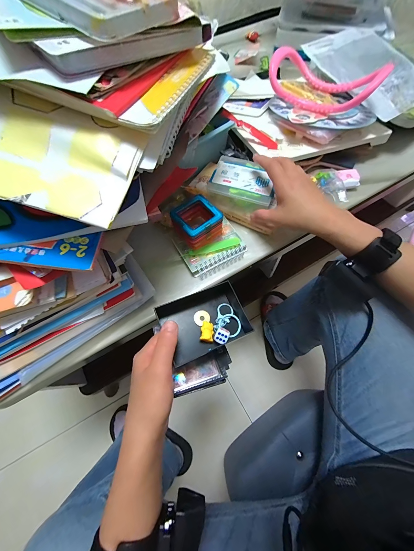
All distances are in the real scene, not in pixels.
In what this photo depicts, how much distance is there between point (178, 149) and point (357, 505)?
0.498 metres

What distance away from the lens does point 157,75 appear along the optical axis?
0.238 m

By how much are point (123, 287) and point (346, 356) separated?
1.194 feet

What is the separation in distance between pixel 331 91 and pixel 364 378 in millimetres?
528

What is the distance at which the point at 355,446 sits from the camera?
13.67 inches

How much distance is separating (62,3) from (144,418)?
14.14 inches

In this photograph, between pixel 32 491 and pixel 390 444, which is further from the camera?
pixel 32 491

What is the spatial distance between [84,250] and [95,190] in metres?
0.075

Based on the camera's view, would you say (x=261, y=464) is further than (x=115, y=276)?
Yes

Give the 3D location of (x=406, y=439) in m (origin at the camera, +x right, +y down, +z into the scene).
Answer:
(0.282, 0.233, 0.324)

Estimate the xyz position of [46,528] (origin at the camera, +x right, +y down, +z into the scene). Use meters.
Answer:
(-0.174, 0.275, 0.248)

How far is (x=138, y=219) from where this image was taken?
0.857ft

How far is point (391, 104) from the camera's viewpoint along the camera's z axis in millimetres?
441

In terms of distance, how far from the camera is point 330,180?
1.426ft

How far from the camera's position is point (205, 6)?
3.516 feet

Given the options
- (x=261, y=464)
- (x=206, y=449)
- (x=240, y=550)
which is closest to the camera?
(x=240, y=550)

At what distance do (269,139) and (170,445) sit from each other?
736mm

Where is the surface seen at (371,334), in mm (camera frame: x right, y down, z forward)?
(244, 87, 338)

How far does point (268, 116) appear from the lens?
460 mm

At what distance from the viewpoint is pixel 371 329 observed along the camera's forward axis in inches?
13.30

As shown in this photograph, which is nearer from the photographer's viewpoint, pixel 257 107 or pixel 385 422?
pixel 385 422

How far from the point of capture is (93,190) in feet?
0.667

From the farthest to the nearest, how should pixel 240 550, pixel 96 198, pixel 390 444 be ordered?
pixel 390 444
pixel 240 550
pixel 96 198
